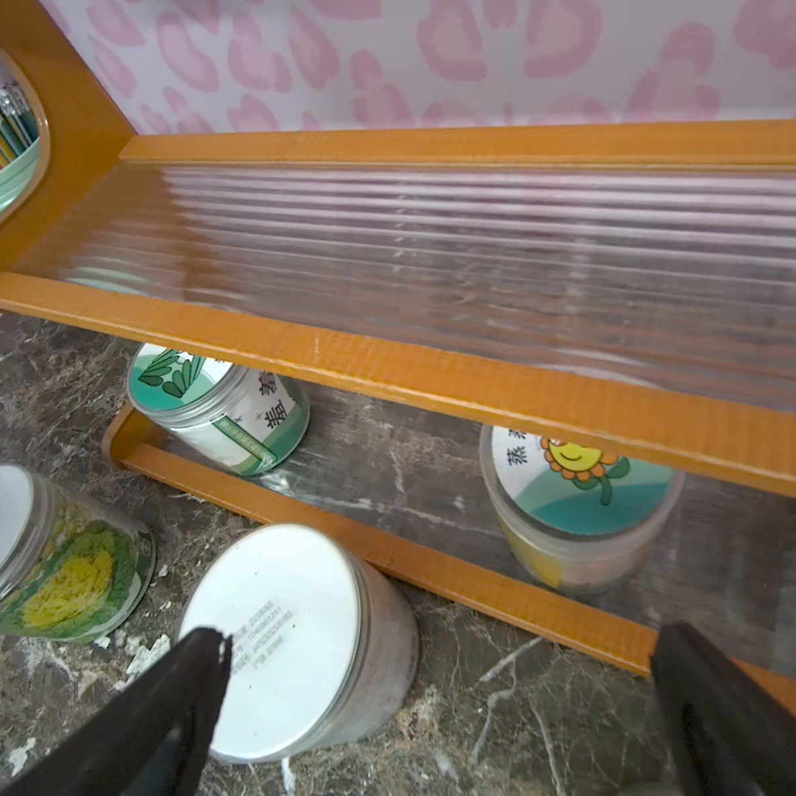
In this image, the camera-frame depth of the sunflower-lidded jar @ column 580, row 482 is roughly 18cm.
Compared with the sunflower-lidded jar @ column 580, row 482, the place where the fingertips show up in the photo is lower.
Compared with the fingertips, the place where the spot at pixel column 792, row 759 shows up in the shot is lower.
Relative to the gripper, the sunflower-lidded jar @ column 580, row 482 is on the right.
